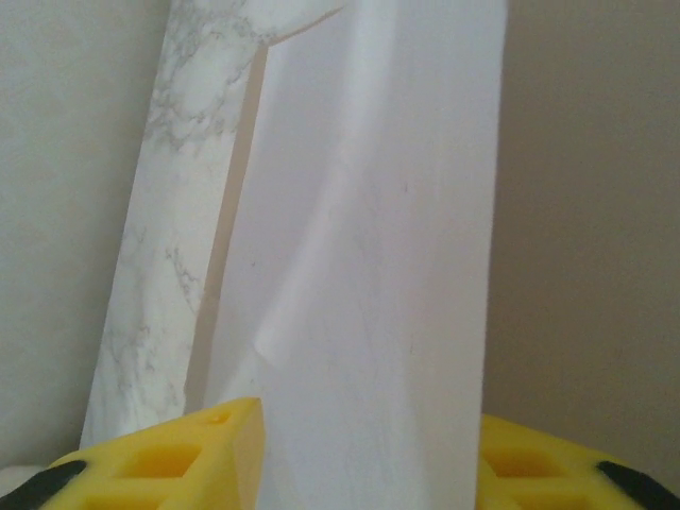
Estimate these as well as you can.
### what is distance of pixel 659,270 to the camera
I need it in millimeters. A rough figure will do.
86

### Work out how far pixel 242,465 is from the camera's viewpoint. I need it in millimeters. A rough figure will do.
78

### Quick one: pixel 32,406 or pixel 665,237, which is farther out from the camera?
pixel 32,406

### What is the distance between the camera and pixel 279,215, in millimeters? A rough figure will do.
202

